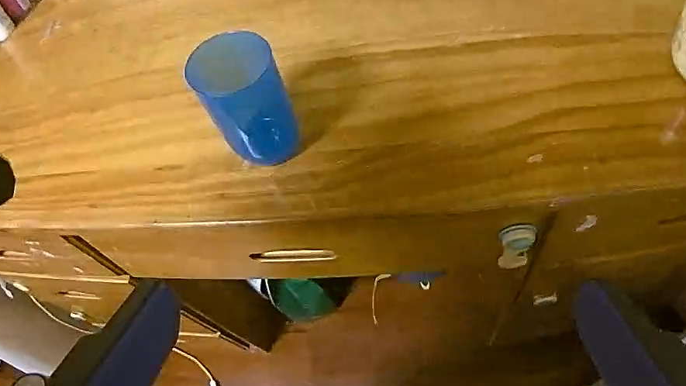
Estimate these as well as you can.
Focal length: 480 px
Prompt: A person stands in front of the camera, facing it. Which of their hands, left or right, is nearer to the blue plastic cup?
Response: right

Prompt: To fix the centring error on the blue plastic cup, should the camera be rotated left or right?
Response: left

